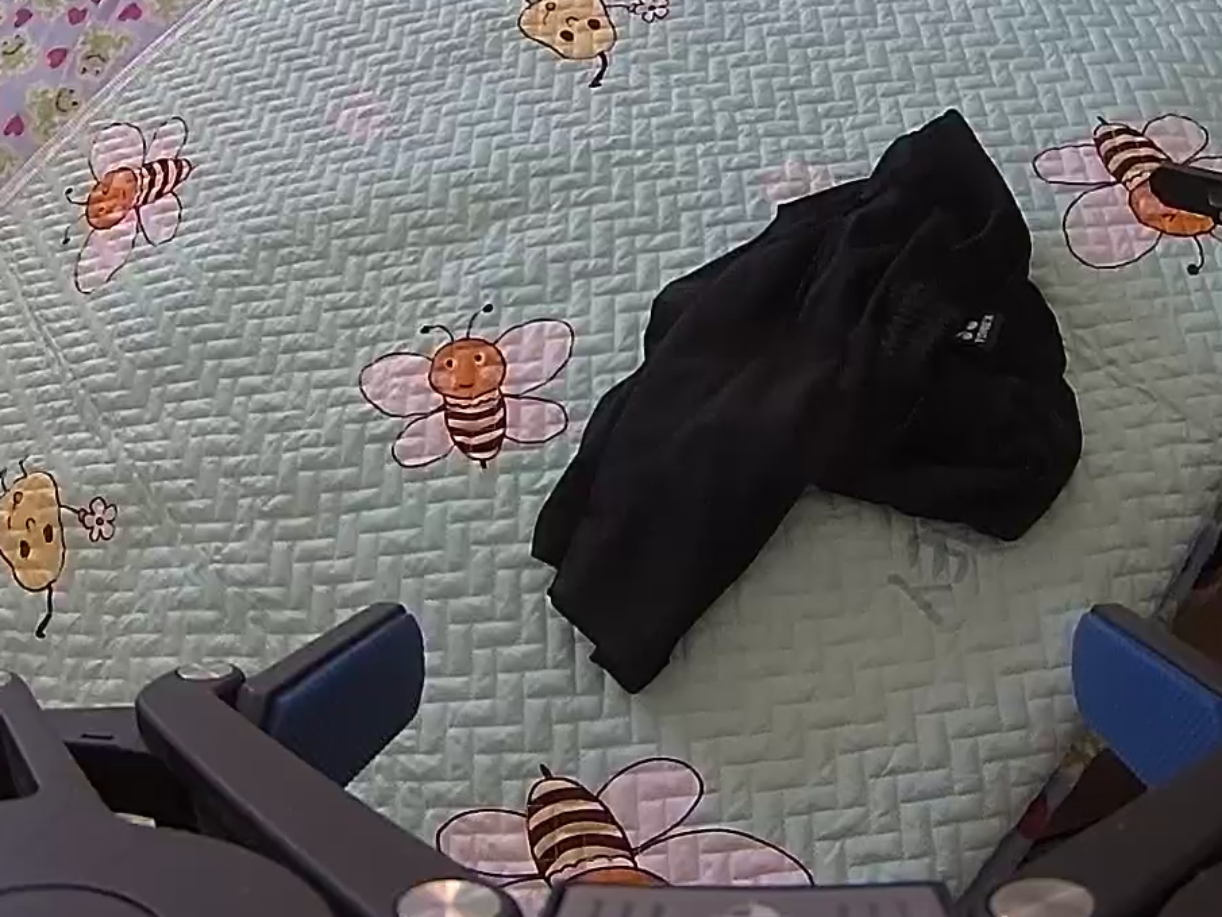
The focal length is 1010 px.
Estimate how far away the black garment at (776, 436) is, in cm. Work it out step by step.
Physical size ≈ 34.2 cm
Endpoints: (546, 562), (1039, 293)
Apparent size = √((1039 − 546)² + (562 − 293)²) = 562 px
Depth = focal length × physical size ÷ apparent size = 1010 × 34.2 ÷ 562 = 61.5 cm
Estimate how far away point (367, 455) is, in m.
0.617
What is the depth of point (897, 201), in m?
0.631
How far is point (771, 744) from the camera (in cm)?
52.2
